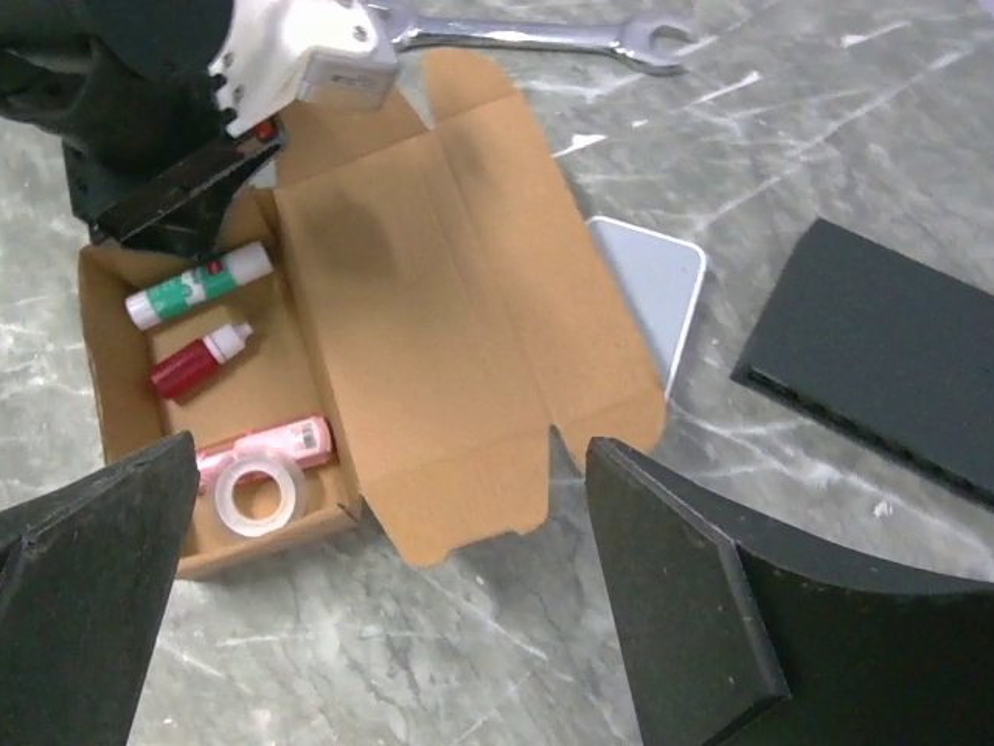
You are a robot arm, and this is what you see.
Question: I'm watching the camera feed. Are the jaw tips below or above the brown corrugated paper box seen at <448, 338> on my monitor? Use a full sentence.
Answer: In the camera image, the jaw tips are below the brown corrugated paper box seen at <448, 338>.

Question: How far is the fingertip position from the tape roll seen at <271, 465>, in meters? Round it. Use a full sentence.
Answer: Distance from the claw tips to the tape roll seen at <271, 465> is estimated at 0.20 m.

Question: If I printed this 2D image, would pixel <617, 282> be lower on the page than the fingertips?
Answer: No.

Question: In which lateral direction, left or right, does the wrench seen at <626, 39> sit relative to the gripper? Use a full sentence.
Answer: Relative to the gripper, the wrench seen at <626, 39> is on the right.

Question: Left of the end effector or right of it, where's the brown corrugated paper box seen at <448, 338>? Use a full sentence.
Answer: The lateral correction needed for the brown corrugated paper box seen at <448, 338> is to the right.

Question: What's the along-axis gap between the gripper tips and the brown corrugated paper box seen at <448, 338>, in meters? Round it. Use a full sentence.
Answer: The gripper's remaining advance to be level with the brown corrugated paper box seen at <448, 338> is 0.13 m.

